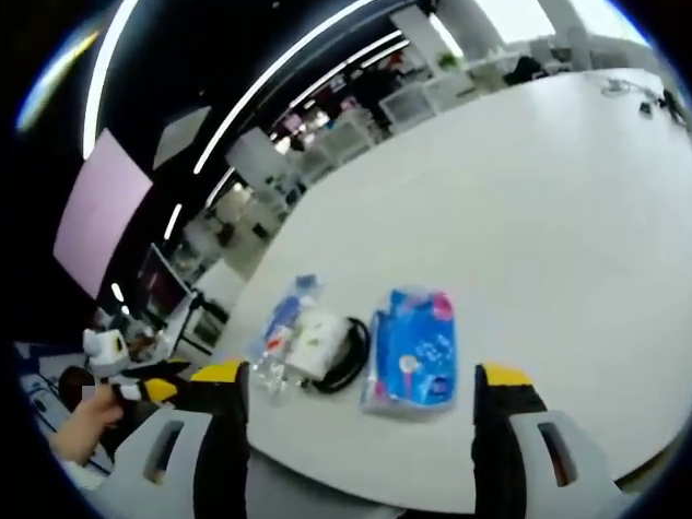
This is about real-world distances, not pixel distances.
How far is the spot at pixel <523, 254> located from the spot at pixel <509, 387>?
About 22.1 centimeters

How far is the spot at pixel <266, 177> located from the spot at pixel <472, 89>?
About 453.5 centimeters

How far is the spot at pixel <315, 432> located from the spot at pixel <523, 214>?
About 40.4 centimeters

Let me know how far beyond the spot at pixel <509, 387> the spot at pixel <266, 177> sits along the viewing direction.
About 480.0 centimeters

